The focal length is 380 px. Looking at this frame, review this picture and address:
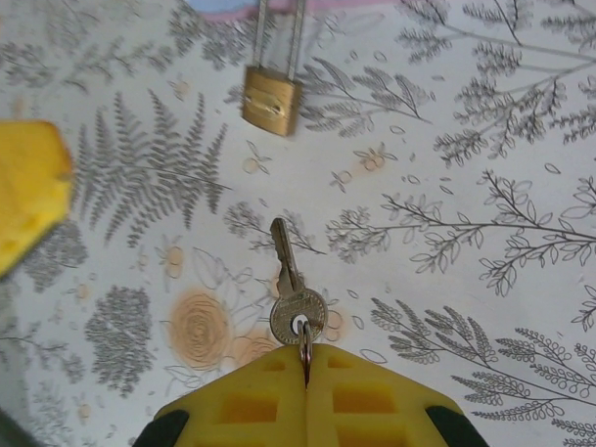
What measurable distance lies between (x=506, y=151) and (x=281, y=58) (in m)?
0.119

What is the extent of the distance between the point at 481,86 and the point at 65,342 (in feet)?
0.913

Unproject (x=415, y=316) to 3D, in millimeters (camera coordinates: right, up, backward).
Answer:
(48, -38, -154)

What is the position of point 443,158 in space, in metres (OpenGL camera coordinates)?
(0.060, 0.027, -0.157)

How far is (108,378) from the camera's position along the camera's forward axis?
0.742ft

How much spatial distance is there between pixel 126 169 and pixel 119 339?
10.4 cm

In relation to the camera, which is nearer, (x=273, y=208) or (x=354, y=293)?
(x=354, y=293)

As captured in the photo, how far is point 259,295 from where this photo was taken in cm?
18.7

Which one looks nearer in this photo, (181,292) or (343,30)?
(343,30)

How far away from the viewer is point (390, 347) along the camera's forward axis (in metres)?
0.157

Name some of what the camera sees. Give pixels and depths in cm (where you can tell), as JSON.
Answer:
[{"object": "key", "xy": [291, 289]}, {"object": "small brass padlock", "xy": [271, 100], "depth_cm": 17.7}]

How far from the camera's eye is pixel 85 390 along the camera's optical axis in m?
0.233

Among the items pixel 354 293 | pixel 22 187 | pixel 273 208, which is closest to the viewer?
pixel 22 187

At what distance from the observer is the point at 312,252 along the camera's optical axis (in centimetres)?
17.8

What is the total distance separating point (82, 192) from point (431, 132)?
8.84 inches

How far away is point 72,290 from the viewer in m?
0.250

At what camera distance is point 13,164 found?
108mm

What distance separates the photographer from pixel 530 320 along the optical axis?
137 millimetres
